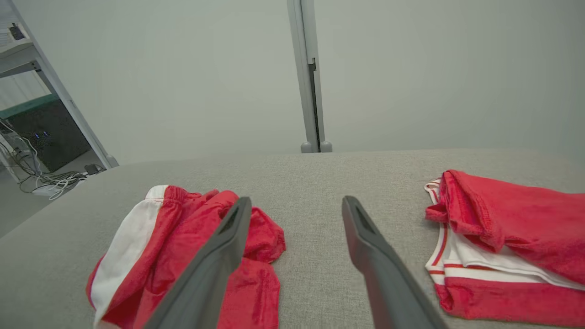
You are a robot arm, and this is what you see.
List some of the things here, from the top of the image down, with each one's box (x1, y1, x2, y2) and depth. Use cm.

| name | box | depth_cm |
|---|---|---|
| black computer case | [5, 100, 91, 172] | 183.6 |
| red and white garment | [425, 179, 585, 327] | 18.3 |
| red and white garment | [86, 186, 286, 328] | 19.1 |

